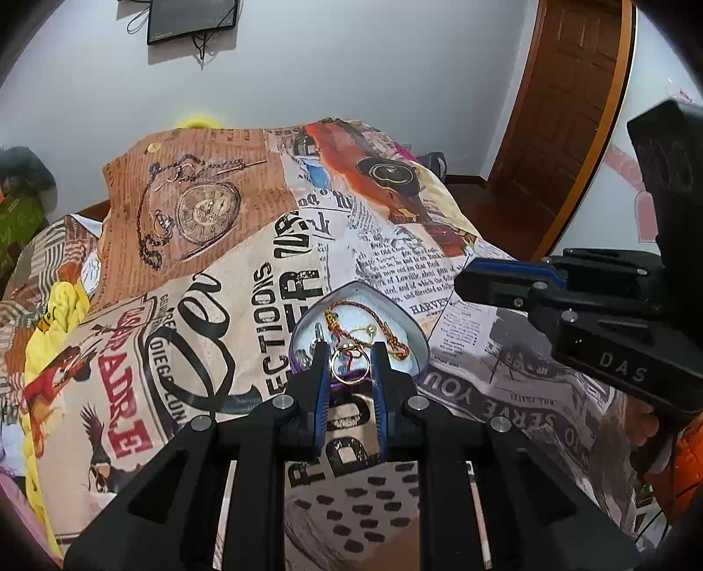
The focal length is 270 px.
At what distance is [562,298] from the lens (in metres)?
0.09

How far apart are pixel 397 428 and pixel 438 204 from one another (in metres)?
0.61

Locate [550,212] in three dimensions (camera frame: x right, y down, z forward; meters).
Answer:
(1.361, -0.484, 1.445)

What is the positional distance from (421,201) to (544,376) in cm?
48.3

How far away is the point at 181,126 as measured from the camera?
913 mm

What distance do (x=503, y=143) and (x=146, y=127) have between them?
230.1cm

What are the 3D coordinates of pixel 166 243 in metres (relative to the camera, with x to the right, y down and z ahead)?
(-0.312, -0.066, 0.373)

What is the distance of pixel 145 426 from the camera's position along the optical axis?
0.14 meters

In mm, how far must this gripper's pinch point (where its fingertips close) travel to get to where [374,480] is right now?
91

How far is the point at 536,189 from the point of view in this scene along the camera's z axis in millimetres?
1503

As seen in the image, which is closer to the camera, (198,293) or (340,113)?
(198,293)

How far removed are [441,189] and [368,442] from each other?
634mm

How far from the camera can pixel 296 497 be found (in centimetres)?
12.2

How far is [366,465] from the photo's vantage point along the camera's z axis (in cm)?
14.5

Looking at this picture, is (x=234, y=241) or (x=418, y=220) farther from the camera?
(x=418, y=220)

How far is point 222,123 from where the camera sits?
3.315 ft

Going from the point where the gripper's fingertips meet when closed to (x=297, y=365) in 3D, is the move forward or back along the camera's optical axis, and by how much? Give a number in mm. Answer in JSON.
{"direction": "forward", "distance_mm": 39}

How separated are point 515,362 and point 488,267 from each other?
0.468 feet

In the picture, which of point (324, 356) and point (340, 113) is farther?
point (340, 113)

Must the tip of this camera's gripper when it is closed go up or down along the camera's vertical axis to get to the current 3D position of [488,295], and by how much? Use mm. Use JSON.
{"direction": "up", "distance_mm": 28}

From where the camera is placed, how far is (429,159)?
1.45 m

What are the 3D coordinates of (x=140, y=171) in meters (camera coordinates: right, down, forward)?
(-0.406, -0.214, 0.367)

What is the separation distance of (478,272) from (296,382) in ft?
0.34

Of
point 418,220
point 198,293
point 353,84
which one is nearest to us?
point 198,293

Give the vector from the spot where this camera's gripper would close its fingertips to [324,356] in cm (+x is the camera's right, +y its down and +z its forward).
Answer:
(-1.1, -0.4, -2.2)

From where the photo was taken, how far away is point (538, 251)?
1.06 metres

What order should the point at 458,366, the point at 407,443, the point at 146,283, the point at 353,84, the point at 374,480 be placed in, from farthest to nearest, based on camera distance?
1. the point at 353,84
2. the point at 146,283
3. the point at 458,366
4. the point at 374,480
5. the point at 407,443
